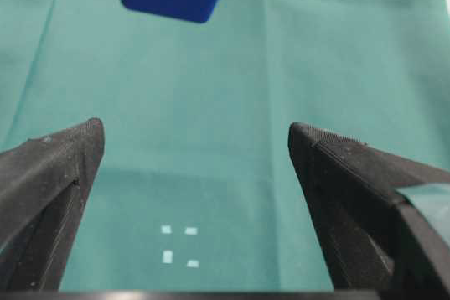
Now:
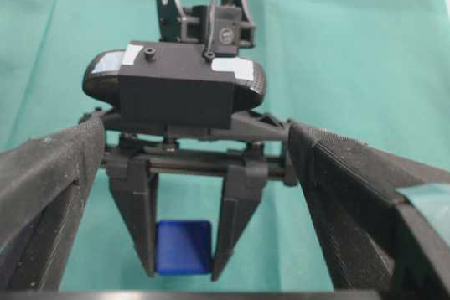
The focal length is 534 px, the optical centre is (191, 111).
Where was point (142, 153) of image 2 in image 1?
moved
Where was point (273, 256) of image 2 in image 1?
[272, 249]
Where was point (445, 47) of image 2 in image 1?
[444, 43]
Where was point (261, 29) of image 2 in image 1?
[261, 23]
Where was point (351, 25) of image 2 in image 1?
[351, 20]
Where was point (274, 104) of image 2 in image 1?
[274, 98]
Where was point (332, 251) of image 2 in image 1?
on the gripper
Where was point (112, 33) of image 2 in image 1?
[112, 27]
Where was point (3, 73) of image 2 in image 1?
[4, 66]
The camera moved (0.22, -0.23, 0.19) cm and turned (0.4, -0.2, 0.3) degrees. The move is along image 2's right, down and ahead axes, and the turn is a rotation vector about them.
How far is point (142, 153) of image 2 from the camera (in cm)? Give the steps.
Match in image 1: it moved, so can't triangulate
Depth ≈ 30.4 cm
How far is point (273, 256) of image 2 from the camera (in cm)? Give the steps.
Match in image 1: (272, 249)
Lens distortion: small
Without the rotation = (272, 249) rotated by (-0.4, 0.2, -0.3) degrees = (275, 253)
Parallax in y = 253 − 256 = -3 px, too small to triangulate
Depth ≈ 42.8 cm
